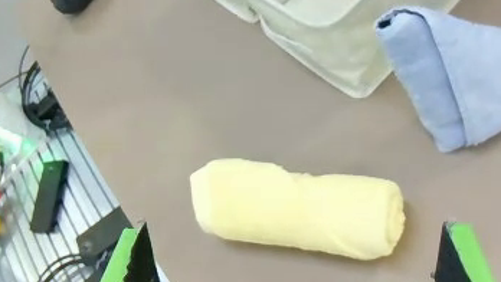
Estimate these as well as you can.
the yellow roll measured width: 7.7 cm
Euclidean distance the blue cloth @ <474, 76> to the yellow roll @ <349, 216>: 18.1 cm
the blue cloth @ <474, 76> distance to camera: 48.1 cm
the yellow roll camera depth: 49.2 cm
